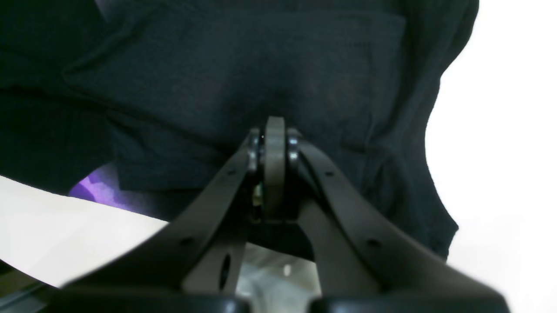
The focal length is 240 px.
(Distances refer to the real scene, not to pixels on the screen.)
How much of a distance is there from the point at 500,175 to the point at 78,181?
0.345m

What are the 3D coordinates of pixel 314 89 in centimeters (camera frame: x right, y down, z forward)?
(2.6, -5.1, 17.8)

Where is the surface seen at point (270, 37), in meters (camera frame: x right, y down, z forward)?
(-0.007, -0.091, 0.181)

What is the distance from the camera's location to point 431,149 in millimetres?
197

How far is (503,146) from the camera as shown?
0.194 meters

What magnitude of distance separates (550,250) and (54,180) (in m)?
0.413

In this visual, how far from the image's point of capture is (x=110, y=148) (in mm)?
185

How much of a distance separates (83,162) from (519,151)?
0.352m

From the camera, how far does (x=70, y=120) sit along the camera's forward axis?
18.4cm

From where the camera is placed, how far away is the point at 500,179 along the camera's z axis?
19.5cm

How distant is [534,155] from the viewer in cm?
19.1

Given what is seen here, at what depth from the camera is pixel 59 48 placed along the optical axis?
0.593 feet

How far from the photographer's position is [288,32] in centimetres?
18.1

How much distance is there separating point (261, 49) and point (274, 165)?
0.398ft

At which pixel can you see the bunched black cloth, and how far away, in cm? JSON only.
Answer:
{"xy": [217, 65], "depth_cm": 17.7}
